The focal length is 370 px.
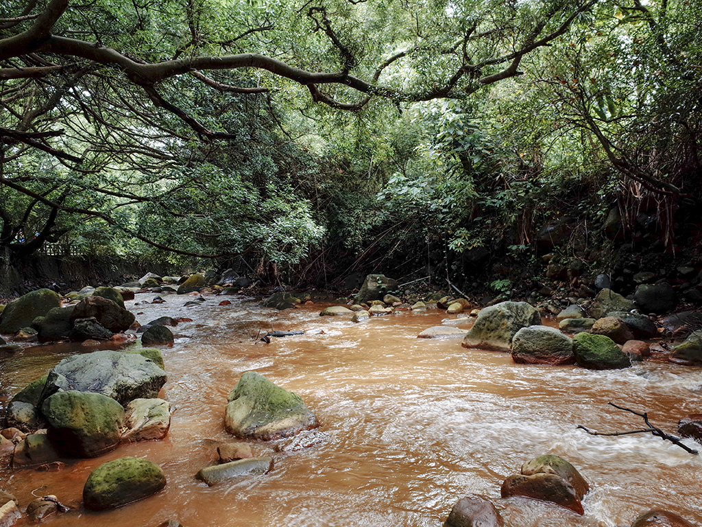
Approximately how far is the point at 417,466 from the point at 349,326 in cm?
529

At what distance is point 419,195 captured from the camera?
10.1m

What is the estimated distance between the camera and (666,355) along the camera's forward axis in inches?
178

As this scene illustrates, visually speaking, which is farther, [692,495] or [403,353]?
[403,353]

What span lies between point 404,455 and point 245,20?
5711mm

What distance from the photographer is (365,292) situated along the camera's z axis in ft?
34.7

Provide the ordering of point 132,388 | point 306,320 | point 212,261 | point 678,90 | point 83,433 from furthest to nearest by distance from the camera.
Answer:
point 212,261 > point 306,320 > point 678,90 > point 132,388 > point 83,433

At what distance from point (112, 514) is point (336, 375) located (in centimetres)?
275

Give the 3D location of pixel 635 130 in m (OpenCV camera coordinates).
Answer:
(3.97, -1.85, 5.18)

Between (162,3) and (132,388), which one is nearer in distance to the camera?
(132,388)

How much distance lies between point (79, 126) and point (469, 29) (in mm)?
7137

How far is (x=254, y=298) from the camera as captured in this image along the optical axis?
1345 cm

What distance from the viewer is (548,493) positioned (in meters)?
2.06

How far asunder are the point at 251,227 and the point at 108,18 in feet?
11.1

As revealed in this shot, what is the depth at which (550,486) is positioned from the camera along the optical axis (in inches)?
81.4

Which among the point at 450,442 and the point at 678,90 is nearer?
the point at 450,442

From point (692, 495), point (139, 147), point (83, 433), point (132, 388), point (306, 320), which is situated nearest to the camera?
point (692, 495)

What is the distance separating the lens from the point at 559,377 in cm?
414

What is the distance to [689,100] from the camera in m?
4.46

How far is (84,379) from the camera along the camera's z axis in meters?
3.52

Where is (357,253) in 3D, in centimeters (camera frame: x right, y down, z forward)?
(21, -33, 1218)

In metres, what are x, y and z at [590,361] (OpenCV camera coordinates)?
(2.79, 1.14, 4.32)

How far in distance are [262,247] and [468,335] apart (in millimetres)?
3874
